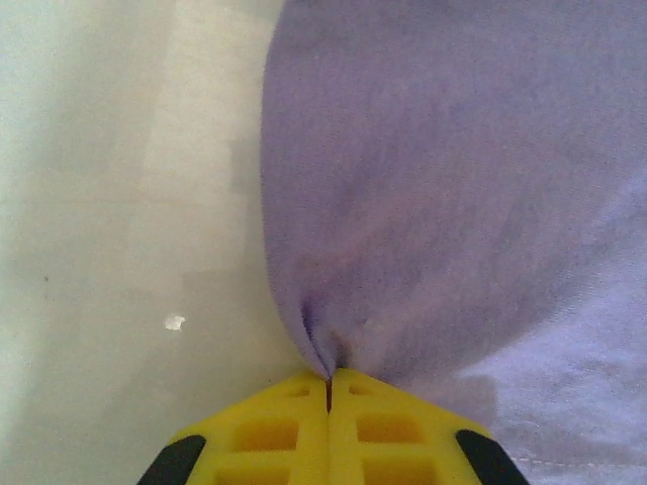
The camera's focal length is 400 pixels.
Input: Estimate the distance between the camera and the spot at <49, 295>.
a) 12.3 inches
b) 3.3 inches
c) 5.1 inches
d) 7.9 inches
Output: b)
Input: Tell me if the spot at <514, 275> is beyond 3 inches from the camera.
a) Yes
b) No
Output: a)
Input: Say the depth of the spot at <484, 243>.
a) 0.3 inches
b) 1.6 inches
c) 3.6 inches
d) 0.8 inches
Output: c)
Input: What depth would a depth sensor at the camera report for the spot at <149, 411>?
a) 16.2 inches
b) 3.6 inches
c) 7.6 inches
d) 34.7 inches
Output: b)
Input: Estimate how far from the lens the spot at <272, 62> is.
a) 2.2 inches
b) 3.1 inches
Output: b)
